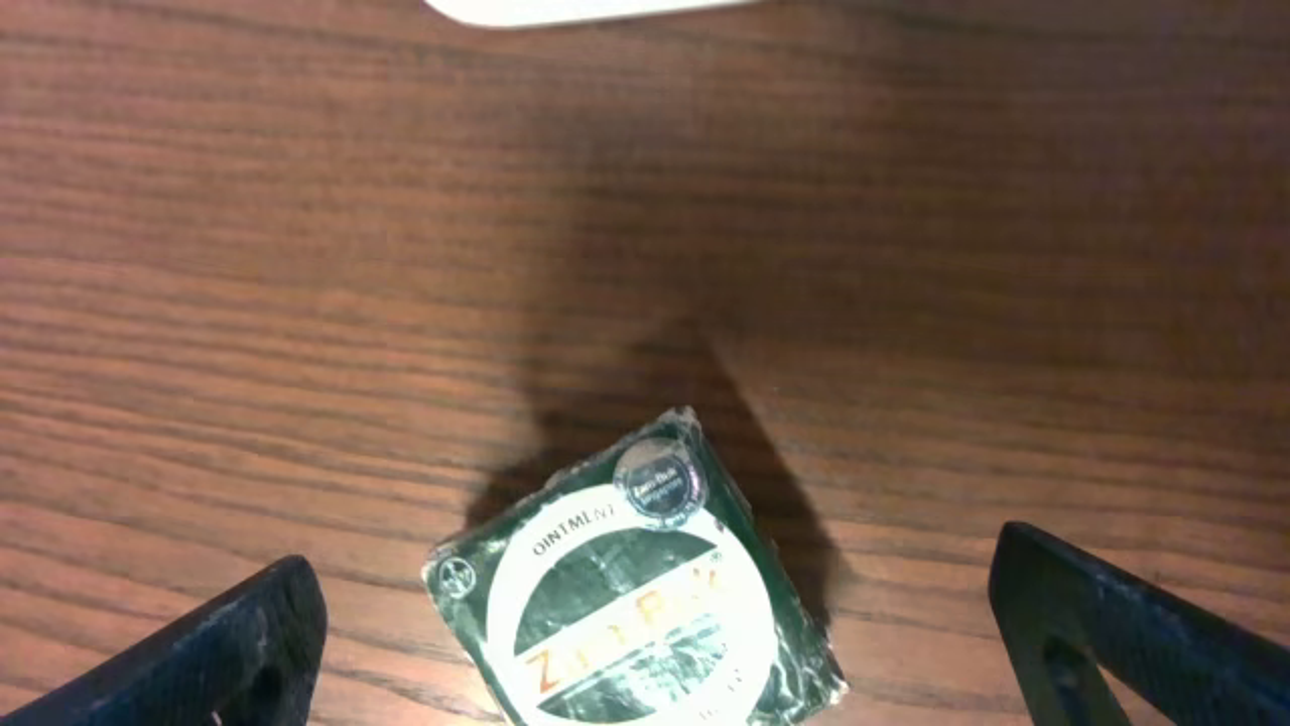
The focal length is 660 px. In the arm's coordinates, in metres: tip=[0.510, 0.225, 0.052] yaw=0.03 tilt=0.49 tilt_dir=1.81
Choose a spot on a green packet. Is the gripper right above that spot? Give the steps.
Green packet: pixel (615, 595)
Where the gripper would land: (653, 559)
Offset right in the picture: about -0.007 m
Offset up in the picture: about -0.007 m
Picture right, in the arm's axes = (cos(yaw), sin(yaw)) = (cos(0.03), sin(0.03)) = (1.000, 0.030)
Picture up, in the arm's axes = (-sin(yaw), cos(yaw)) = (-0.030, 1.000)
Move = offset right * picture right + offset up * picture up = -0.007 * (1.000, 0.030) + (-0.007) * (-0.030, 1.000) = (-0.007, -0.007) m
Target = tip + move = (0.510, 0.225) + (-0.007, -0.007) = (0.503, 0.218) m
Distance to move = sqrt((-0.007)^2 + (-0.007)^2) = 0.010 m
Lined up (within 0.02 m)? 0.010 < 0.02, so yes
